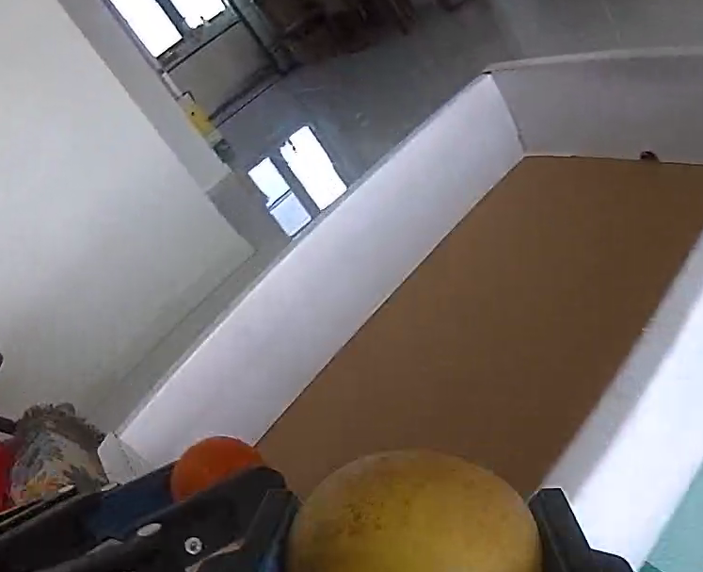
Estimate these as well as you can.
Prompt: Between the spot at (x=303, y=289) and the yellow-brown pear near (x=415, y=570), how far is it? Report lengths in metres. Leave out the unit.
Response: 0.37

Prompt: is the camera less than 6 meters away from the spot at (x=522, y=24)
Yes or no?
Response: Yes.

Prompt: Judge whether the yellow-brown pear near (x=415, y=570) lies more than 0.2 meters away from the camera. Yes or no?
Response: No.

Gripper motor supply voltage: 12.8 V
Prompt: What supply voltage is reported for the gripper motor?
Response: 12.8 V.

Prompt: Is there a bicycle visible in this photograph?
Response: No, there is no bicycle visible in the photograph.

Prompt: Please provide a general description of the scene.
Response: The view is tilted and shows a rounded yellow-brown object between two black gripper fingers, with a round orange object nearby. Beyond them is a shallow enclosure with white sides and a brown base. In the background, a shiny grey floor reflects a bright window beside a pale wall.

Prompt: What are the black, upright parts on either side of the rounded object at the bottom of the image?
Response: The fingers of a gripper.

